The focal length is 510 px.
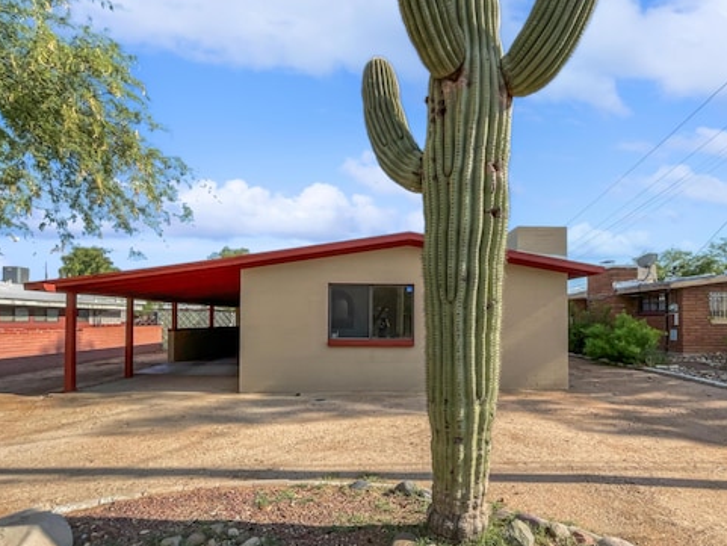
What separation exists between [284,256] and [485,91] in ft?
23.1

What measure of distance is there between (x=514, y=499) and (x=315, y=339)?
243 inches

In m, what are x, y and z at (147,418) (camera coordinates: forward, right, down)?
(7.67, -3.22, 2.17)

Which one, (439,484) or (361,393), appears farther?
(361,393)

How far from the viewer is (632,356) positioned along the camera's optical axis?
44.3 ft

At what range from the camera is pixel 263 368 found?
9827mm

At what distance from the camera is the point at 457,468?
2.95 metres

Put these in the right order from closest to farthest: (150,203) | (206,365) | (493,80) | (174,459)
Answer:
(493,80) < (174,459) < (150,203) < (206,365)

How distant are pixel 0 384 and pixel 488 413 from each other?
12.8 meters

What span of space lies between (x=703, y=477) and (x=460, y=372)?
139 inches

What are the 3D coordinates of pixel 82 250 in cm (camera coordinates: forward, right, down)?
(4092, -2198, -172)

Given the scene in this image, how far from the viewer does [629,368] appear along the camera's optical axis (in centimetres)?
1343

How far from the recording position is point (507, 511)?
11.7 ft

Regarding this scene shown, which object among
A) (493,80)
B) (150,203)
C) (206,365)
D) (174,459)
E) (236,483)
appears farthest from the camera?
(206,365)

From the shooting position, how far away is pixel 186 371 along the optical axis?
1386 centimetres

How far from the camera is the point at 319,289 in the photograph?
987cm

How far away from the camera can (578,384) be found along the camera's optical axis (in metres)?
10.6

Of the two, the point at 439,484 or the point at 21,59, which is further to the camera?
the point at 21,59

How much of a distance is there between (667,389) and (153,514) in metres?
9.80

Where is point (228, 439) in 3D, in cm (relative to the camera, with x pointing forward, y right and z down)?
(633, -166, 207)

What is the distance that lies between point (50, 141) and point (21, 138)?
1.34 ft

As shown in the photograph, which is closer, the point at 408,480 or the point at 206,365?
the point at 408,480

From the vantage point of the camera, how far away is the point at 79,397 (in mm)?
9688
